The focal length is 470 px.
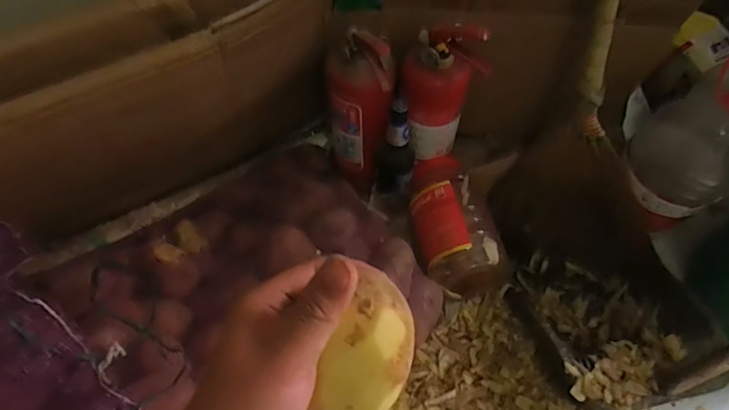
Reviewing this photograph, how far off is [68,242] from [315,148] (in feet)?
1.56

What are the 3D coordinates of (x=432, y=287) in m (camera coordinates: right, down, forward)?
(0.102, 0.126, 0.720)

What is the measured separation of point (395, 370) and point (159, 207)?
0.76m

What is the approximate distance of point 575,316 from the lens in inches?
30.91

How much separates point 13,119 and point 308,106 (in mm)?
515

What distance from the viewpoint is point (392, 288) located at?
24.7 cm

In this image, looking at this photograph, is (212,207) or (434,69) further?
(212,207)

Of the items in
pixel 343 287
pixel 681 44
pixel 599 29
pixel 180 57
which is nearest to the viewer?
pixel 343 287

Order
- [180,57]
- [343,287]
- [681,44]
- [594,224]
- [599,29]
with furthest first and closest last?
[681,44]
[594,224]
[599,29]
[180,57]
[343,287]

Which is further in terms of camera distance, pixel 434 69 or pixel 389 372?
pixel 434 69

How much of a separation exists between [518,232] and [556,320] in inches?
7.08

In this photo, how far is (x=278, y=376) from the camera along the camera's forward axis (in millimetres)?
215

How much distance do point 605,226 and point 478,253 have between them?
0.26m

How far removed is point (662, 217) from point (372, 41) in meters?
0.56

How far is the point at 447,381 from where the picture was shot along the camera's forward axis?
734 millimetres

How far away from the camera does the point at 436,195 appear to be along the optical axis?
2.680ft

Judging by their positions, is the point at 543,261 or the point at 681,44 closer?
the point at 543,261

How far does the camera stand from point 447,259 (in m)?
0.76

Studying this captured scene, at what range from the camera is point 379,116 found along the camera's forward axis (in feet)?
2.59

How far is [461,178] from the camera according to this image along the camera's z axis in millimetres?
845

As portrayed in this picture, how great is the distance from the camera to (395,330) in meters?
0.23

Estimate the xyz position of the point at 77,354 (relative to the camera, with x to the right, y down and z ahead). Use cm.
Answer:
(-30.8, 16.0, 49.9)

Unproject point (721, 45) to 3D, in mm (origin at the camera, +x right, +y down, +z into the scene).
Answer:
(755, -336, 1016)
